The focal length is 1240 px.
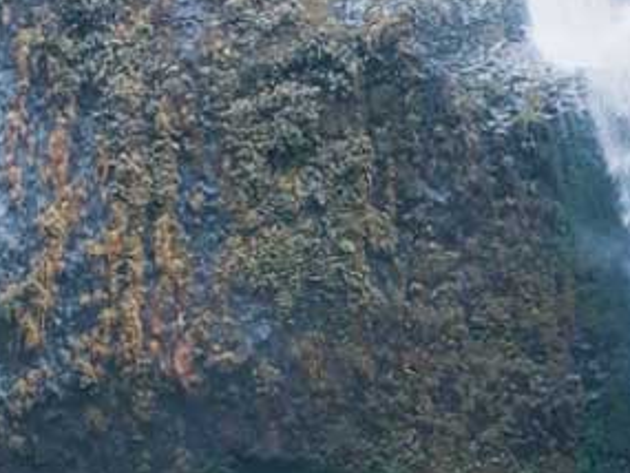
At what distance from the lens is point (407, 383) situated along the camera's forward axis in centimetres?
1712

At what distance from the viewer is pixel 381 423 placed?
1691 cm

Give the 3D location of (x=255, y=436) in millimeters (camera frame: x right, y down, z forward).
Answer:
(-794, 2666, 16424)

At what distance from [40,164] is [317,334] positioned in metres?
4.88

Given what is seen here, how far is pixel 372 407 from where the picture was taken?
55.4ft

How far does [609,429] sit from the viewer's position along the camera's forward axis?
17310 mm

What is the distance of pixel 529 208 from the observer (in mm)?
18408

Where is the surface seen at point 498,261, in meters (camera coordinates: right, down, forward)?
(2.61, 0.37, 18.02)

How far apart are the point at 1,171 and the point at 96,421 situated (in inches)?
168

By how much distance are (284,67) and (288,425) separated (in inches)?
219

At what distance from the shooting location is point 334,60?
1880 centimetres

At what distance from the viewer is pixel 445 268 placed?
58.7ft

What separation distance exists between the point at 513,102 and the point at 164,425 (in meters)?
7.29

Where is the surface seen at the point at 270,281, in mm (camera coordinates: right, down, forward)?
(-621, 635, 17346)

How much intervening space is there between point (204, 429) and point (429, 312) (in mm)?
3619

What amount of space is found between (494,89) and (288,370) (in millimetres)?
5641

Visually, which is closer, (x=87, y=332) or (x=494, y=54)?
(x=87, y=332)

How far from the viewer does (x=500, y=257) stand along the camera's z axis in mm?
18059

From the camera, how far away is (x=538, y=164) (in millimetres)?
18666

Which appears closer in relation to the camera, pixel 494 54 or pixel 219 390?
pixel 219 390
